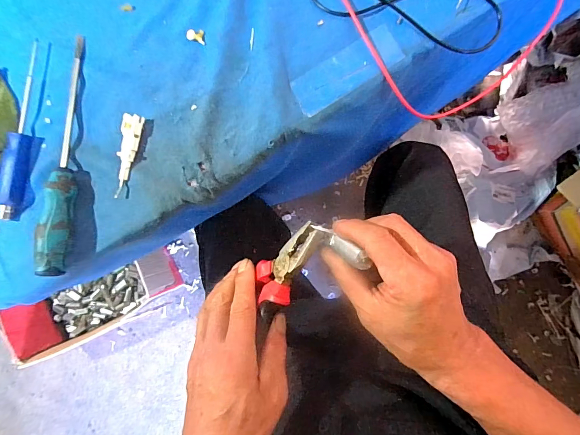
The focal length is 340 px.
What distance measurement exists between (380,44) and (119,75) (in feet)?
0.905

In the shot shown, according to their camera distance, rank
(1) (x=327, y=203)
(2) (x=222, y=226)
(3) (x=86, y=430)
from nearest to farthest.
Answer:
(2) (x=222, y=226) → (1) (x=327, y=203) → (3) (x=86, y=430)

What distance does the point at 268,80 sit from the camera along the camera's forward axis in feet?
1.137

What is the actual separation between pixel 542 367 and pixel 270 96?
3.269 ft

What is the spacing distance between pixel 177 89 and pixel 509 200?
0.831 m

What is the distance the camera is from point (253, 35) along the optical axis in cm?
35.1

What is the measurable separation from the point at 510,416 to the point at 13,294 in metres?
0.482

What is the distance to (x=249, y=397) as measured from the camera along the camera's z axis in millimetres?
265

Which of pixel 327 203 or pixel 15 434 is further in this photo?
pixel 15 434

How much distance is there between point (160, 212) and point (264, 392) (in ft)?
0.664

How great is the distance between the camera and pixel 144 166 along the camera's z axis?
367mm

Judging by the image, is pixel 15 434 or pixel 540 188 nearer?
pixel 540 188

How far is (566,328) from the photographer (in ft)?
2.816

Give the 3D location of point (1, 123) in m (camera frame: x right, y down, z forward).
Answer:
(-0.303, -0.100, 0.380)

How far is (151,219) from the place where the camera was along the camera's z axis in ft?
1.212

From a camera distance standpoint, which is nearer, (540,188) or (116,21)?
(116,21)

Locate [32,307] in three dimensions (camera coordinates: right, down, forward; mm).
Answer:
(-689, 241, 984)

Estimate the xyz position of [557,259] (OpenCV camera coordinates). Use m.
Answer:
(0.685, 0.107, 0.837)

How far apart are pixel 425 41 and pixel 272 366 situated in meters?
0.335

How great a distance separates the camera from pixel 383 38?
0.334 meters

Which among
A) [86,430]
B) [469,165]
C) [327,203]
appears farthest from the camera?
[86,430]

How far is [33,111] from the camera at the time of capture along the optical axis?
1.266 feet

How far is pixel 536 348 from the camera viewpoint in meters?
0.873
